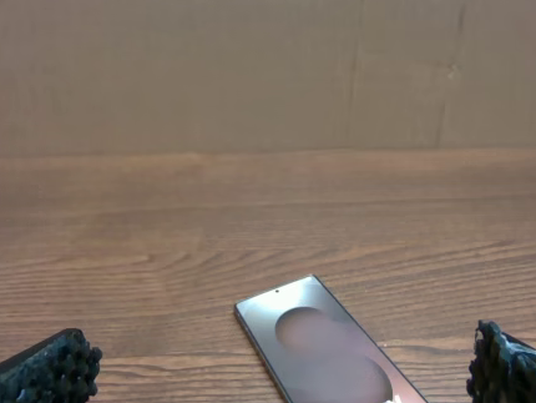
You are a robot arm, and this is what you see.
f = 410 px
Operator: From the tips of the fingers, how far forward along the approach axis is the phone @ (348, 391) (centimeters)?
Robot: about 11.5 cm
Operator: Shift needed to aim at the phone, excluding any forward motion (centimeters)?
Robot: 4.1 cm to the right, then 15.5 cm down
